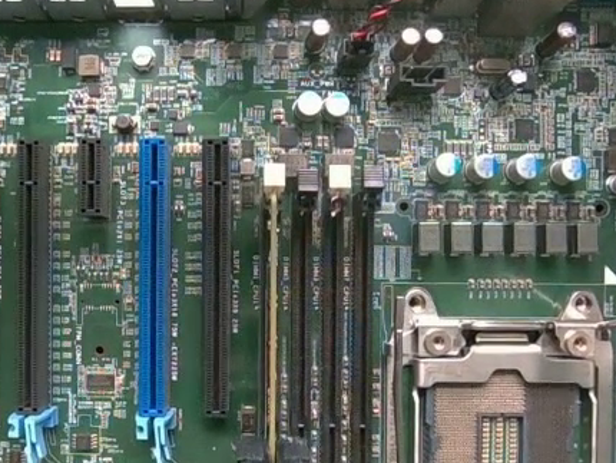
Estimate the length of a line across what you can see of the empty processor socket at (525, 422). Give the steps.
Actual size ≈ 7.2 cm
Endpoints: (397, 422), (612, 422)
Apparent size = 612 - 397 = 215 px
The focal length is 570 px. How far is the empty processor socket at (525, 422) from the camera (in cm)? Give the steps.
Distance = focal length * actual size / apparent size = 570 * 7.2 / 215 = 19.1 cm
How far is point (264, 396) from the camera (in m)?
0.19
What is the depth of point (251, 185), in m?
0.19
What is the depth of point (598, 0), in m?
0.19
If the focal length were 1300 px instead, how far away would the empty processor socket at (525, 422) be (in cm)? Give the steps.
Distance = focal length * actual size / apparent size = 1300 * 7.2 / 215 = 43.5 cm
